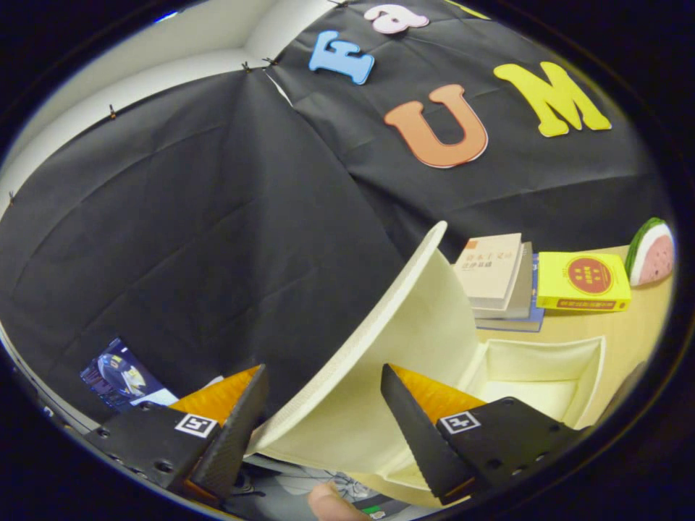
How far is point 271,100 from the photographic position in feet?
2.431

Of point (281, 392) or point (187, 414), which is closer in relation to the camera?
point (187, 414)

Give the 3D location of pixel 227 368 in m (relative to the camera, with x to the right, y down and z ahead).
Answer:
(-0.437, 0.462, 0.693)

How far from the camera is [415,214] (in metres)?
0.901

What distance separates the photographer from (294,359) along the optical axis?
0.809m

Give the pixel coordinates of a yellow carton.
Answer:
(581, 282)

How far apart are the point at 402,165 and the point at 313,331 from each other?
0.803 meters

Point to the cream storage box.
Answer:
[541,376]

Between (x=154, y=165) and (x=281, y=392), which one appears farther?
(x=281, y=392)

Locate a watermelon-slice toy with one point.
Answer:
(651, 253)

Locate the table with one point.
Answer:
(635, 325)

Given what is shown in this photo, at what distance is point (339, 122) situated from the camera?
0.814 m

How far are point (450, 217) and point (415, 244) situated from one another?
8.76 inches

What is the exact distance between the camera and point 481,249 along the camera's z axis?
57.9 centimetres

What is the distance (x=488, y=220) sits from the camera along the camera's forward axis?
0.709 m

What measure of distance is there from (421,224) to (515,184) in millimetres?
441

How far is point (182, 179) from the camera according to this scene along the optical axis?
0.611 metres

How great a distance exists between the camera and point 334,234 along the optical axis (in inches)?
34.59

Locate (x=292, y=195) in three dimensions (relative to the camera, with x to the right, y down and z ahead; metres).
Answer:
(-0.198, -0.271, 0.802)

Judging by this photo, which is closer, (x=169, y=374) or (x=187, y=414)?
(x=187, y=414)

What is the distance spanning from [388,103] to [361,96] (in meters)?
0.126

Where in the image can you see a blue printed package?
[118, 373]
